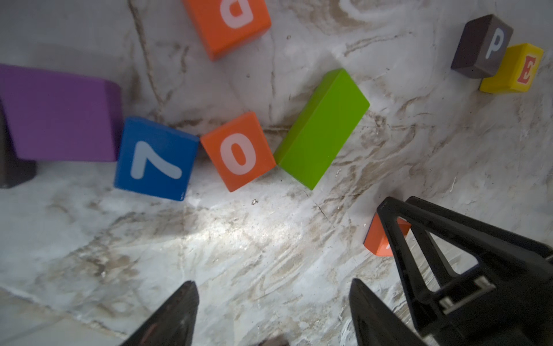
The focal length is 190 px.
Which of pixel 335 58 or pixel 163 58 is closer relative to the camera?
pixel 163 58

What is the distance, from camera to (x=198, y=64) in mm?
94

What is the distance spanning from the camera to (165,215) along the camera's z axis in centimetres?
10.9

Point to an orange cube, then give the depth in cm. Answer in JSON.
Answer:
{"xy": [227, 23], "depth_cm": 8.0}

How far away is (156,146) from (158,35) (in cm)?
4.6

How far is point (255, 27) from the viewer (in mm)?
84

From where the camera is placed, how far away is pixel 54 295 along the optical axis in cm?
10.3

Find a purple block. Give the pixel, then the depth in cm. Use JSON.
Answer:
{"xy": [60, 114], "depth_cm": 7.1}

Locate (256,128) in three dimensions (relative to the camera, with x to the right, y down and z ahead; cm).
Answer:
(-0.9, -2.3, 9.7)

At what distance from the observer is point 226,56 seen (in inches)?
3.80

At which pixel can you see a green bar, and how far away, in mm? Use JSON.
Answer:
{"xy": [322, 129], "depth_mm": 110}

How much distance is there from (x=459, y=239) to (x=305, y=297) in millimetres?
118

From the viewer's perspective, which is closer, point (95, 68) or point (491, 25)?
point (95, 68)

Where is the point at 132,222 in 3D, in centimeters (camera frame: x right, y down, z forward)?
(-7.6, 2.2, 10.5)

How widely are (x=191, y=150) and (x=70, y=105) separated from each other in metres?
0.043

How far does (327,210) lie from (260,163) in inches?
2.88

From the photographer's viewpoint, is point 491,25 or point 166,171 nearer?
point 166,171

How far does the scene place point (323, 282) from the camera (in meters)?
0.172

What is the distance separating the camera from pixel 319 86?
0.114 meters

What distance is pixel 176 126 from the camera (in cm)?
9.8
